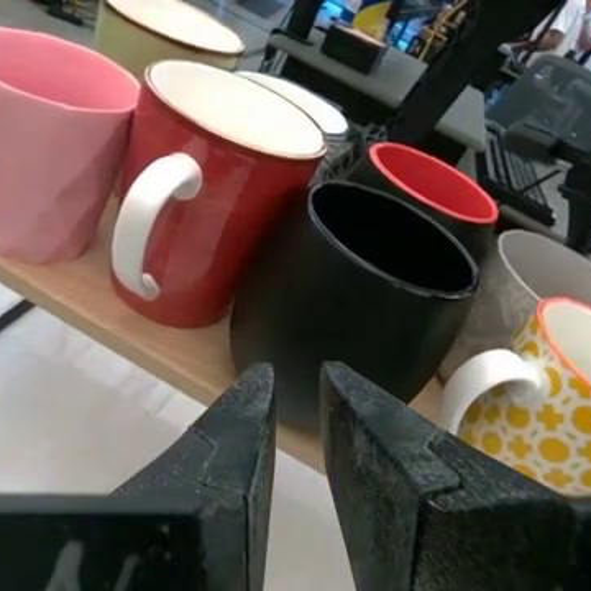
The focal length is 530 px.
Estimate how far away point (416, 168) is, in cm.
35.7
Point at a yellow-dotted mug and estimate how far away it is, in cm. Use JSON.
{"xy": [573, 404], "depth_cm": 21.5}
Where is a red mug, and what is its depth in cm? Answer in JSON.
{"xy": [227, 145], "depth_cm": 22.6}
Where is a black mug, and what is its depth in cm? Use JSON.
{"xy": [358, 281], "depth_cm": 21.3}
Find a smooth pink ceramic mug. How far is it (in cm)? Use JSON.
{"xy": [41, 104], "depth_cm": 23.6}
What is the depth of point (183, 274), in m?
0.277
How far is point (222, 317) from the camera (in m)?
0.321
